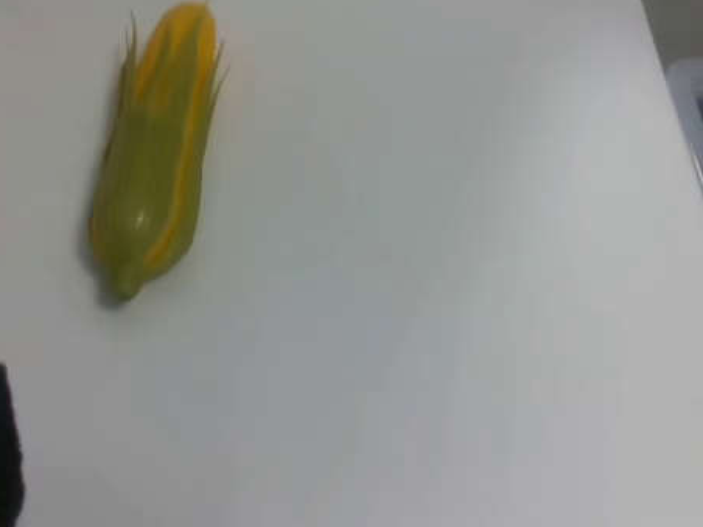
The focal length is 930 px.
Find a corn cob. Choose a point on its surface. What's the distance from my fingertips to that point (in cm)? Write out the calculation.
Where the fingertips would meet: pixel (425, 439), depth ~ 12.0 cm
Corn cob: pixel (156, 148), depth ~ 46.0 cm
Forward = object depth - fingertip depth = 46.0 - 12.0 = 34.0 cm
Right of the fingertips ~ -11.9 cm
Down from the fingertips ~ -5.5 cm
Straight-line distance = sqrt(forward**2 + right**2 + down**2) = sqrt(34.0**2 + (-11.9)**2 + (-5.5)**2) = 36.4 cm
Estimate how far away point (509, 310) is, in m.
0.476
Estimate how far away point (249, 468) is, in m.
0.411
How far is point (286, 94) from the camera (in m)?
0.552
